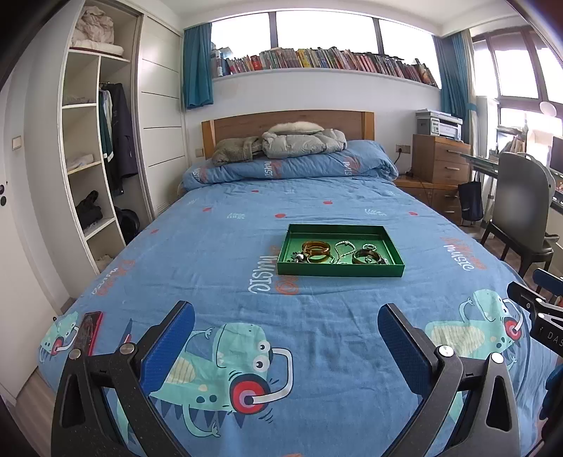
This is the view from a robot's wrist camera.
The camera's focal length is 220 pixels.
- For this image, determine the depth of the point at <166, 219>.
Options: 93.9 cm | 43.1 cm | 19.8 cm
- 93.9 cm
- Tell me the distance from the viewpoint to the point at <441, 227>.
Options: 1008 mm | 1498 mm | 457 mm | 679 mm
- 679 mm
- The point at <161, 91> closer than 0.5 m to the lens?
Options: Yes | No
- No
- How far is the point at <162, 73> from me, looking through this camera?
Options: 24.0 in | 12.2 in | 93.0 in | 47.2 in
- 47.2 in
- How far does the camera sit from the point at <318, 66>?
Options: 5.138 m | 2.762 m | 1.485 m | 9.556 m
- 1.485 m
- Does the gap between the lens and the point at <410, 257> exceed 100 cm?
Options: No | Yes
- No
